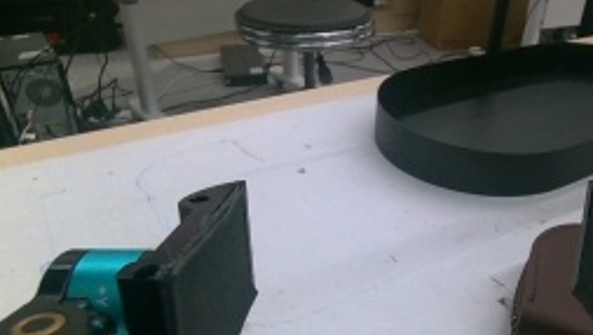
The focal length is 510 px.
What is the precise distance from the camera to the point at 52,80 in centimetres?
155.4

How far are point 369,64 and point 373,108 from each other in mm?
2134

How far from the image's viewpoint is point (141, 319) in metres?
0.07

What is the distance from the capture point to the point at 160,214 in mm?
300

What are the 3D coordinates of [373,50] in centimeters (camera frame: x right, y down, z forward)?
(41.0, -60.7, 267.7)

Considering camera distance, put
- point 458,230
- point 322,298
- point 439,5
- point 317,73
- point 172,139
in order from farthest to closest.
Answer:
point 439,5 > point 317,73 > point 172,139 > point 458,230 > point 322,298

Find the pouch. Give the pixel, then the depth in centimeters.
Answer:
[559,329], 17.4 centimeters

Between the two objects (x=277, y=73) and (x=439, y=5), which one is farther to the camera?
(x=439, y=5)

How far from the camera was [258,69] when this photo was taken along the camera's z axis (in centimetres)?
224.6

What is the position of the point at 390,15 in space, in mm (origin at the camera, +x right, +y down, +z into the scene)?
(524, -837, 2835)

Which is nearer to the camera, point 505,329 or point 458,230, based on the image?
point 505,329

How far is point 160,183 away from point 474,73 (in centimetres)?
27.6

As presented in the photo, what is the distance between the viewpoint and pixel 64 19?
259.6cm

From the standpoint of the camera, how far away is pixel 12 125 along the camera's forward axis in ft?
4.94

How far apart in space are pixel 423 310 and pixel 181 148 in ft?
0.70

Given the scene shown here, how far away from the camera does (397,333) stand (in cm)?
21.1

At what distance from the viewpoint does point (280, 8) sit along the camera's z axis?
1.24 meters

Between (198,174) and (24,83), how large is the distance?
1390 mm
